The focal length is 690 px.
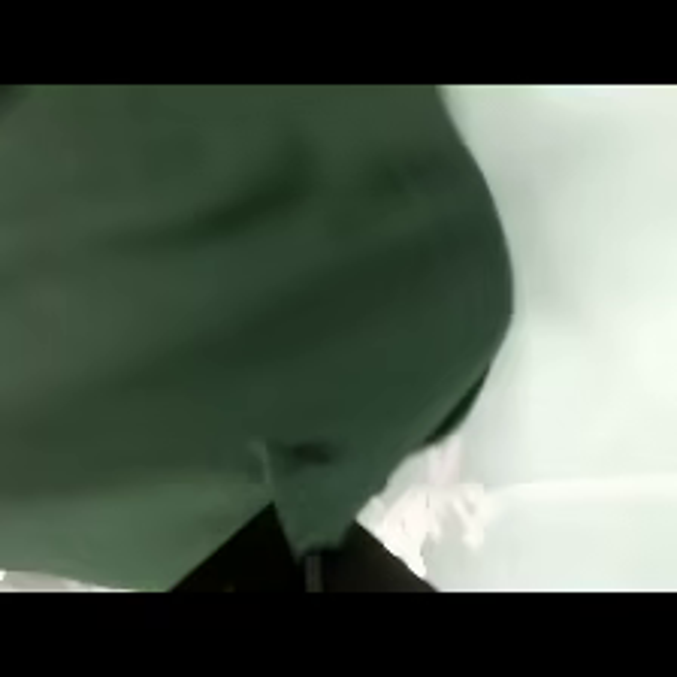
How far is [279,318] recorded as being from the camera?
206 millimetres

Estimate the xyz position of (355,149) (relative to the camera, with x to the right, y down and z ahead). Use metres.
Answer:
(0.016, -0.060, 0.185)

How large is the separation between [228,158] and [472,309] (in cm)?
8.0

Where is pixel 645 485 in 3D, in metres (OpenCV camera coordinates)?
(0.096, 0.030, 0.191)

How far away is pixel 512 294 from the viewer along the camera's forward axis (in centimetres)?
18.5

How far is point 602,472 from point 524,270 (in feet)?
0.206

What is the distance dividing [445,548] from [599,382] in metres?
0.081

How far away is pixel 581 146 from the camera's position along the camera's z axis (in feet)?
0.521

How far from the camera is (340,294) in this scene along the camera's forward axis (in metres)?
0.198

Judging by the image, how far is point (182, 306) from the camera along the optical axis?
21.4 cm

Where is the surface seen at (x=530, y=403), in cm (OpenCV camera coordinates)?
(6.7, 0.8, 19.6)

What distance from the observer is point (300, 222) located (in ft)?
0.641

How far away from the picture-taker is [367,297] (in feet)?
0.645

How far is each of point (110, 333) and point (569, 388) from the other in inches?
5.52

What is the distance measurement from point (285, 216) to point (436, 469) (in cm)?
9.3

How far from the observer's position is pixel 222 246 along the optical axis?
204 mm

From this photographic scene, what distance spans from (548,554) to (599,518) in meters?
0.022

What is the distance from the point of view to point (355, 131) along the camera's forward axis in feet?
0.601
